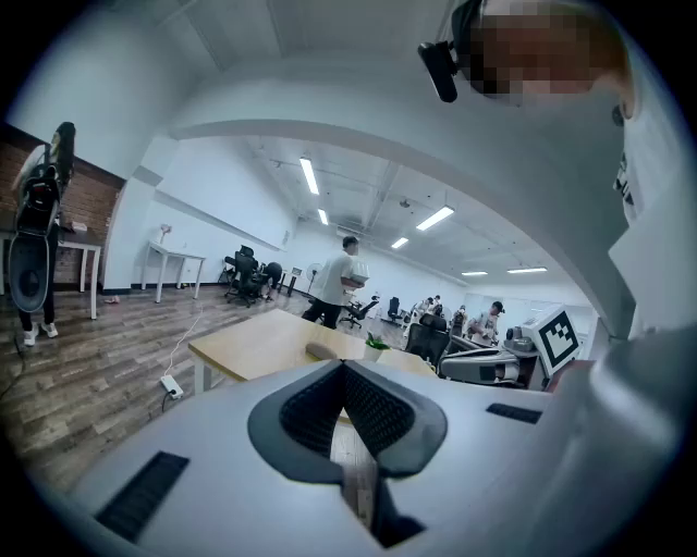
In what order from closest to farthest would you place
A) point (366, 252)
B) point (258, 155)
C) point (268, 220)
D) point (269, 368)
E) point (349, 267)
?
point (269, 368)
point (349, 267)
point (258, 155)
point (268, 220)
point (366, 252)

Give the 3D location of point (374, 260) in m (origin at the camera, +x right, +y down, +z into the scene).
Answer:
(1.076, -0.647, 6.049)

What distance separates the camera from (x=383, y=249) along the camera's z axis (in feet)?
19.496

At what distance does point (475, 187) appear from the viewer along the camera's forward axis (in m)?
0.976

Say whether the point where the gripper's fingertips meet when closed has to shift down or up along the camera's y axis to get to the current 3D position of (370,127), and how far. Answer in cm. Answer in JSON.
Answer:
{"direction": "up", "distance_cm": 111.4}

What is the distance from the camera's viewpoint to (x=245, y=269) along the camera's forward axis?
8.749ft

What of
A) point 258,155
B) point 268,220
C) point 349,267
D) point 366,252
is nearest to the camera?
point 349,267

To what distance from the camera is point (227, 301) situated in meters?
2.669

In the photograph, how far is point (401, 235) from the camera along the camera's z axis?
5.652m

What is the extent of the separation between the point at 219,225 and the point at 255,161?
5.179 ft

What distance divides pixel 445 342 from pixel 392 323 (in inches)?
179.74

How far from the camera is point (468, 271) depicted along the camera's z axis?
5452mm

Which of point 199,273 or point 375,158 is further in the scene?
point 375,158

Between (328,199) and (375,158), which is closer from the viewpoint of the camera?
(375,158)

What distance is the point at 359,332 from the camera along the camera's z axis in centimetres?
392.2

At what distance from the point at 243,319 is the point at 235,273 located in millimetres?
921

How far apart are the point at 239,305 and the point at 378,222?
15.912 feet

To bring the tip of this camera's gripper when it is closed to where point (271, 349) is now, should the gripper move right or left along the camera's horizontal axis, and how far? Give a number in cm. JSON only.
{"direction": "left", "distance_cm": 31.9}

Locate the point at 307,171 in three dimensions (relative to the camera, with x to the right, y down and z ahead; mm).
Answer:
(-683, -1942, 2642)

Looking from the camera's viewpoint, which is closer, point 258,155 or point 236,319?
point 236,319

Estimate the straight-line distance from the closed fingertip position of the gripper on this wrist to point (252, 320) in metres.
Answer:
0.908

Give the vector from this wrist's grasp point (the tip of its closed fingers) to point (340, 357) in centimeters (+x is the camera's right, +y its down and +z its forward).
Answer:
(-3.3, 34.7, 66.6)

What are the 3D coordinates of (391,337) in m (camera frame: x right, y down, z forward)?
(1.273, 1.658, 4.280)

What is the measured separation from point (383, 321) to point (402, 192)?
4.577 metres

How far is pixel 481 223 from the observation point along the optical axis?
10.895 feet

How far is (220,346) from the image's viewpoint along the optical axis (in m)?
0.498

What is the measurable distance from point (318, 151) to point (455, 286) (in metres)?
6.546
